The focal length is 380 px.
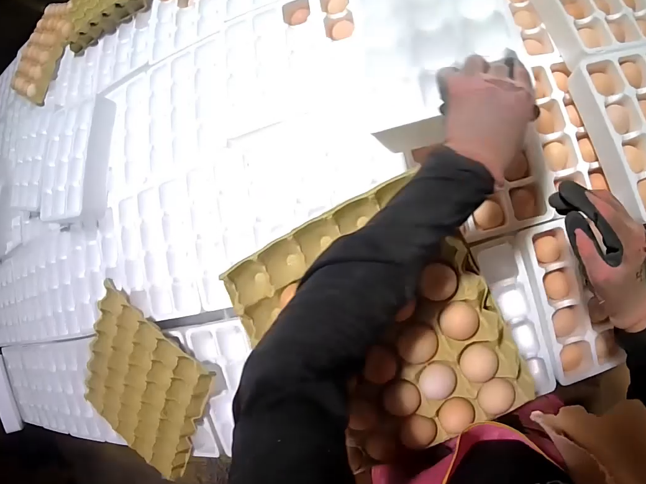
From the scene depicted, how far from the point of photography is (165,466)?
2.028 feet

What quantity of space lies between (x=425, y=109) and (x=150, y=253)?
0.535m

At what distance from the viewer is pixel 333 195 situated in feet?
1.817

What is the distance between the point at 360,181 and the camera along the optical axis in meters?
0.545

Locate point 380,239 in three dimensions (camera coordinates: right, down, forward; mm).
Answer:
(41, -2, 267)

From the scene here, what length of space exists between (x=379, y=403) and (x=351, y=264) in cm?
21.7

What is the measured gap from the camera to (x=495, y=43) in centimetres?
33.3

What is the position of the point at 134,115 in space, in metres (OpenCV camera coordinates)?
(-0.405, -0.251, 0.691)

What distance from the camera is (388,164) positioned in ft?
1.865

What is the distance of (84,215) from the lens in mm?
726

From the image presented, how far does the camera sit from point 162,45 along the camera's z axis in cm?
68.2

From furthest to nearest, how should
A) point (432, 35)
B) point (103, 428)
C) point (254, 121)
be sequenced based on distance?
point (103, 428) → point (254, 121) → point (432, 35)

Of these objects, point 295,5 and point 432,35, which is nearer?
point 432,35

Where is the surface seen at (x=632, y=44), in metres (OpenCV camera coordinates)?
(0.419, -0.292, 0.352)

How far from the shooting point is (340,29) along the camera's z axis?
577 mm

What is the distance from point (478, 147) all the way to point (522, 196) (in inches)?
10.34

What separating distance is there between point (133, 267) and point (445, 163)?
0.619 m

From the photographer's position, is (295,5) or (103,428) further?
(103,428)

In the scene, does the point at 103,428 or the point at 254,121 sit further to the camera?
the point at 103,428

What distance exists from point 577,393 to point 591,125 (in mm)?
958

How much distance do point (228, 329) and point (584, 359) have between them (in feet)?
1.887

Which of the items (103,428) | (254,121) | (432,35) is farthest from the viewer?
(103,428)

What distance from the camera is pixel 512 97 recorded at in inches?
10.32
